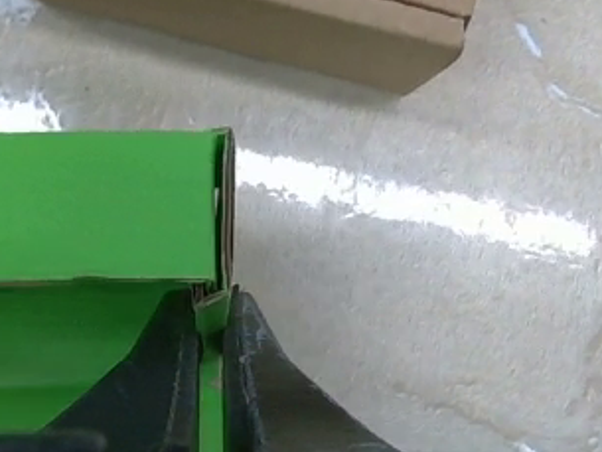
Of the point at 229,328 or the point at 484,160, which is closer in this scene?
the point at 229,328

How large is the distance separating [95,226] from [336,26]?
0.06 metres

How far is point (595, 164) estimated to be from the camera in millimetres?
192

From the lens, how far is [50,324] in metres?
0.17

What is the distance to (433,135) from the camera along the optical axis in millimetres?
189

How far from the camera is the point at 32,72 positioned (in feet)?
0.59

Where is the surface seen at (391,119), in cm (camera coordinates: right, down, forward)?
(2.1, -2.5, 18.8)

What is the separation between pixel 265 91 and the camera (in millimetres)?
185

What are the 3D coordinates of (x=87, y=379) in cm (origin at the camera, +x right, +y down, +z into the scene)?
(-4.9, 3.5, 17.4)

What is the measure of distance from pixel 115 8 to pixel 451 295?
102 mm

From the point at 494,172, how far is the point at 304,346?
0.200ft

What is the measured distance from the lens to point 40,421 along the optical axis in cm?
17.1

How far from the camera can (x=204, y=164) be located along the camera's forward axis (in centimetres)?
10.7

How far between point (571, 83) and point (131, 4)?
10.6cm

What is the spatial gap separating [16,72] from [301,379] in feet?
0.39

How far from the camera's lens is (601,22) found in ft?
0.63

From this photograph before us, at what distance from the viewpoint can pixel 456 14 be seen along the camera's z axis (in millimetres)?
137

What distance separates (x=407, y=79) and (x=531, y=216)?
4.8cm

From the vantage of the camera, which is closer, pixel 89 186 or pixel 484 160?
pixel 89 186

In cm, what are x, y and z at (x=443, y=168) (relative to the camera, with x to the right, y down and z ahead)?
(3.3, -1.4, 18.9)

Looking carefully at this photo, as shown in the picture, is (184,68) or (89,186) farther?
(184,68)
